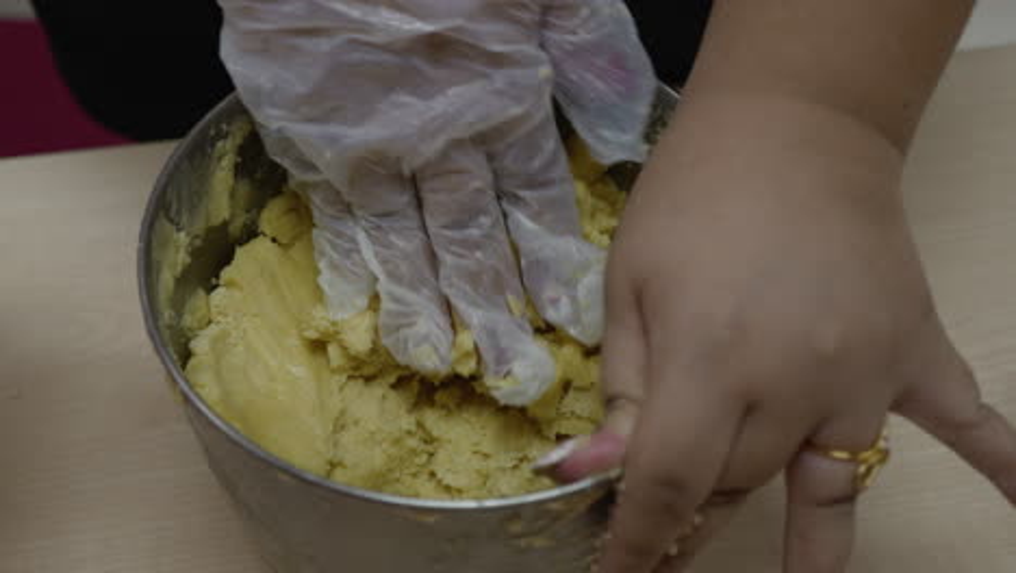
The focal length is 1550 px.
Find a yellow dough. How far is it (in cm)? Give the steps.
Position in the image: (361, 383)
Opposite edges: (196, 339), (600, 417)
Apparent size = √((600 - 196)² + (417 - 339)²) = 411 px
Real size ≈ 12.5 cm
Depth = focal length × real size / apparent size = 1550 × 12.5 / 411 = 47.1 cm
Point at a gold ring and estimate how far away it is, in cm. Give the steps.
Position in the image: (860, 459)
Opposite edges: (808, 450), (886, 461)
Apparent size = √((886 - 808)² + (461 - 450)²) = 79 px
Real size ≈ 2.0 cm
Depth = focal length × real size / apparent size = 1550 × 2.0 / 79 = 39.2 cm
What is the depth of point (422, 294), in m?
0.465
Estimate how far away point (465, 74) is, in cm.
43.5
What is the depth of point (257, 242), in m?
0.493
